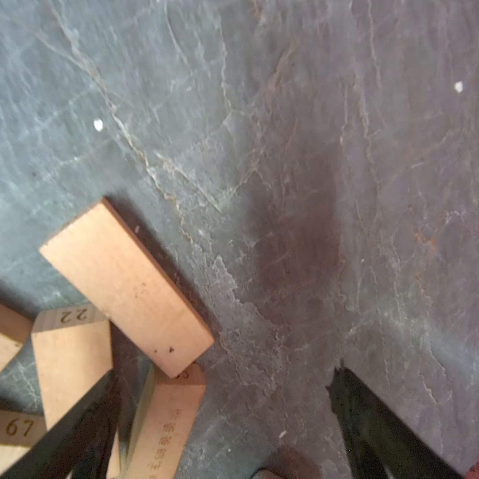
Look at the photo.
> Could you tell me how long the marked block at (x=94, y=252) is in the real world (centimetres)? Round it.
I'd put the marked block at (x=94, y=252) at 8cm.
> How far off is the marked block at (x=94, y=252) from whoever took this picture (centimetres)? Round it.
The depth is 9cm.
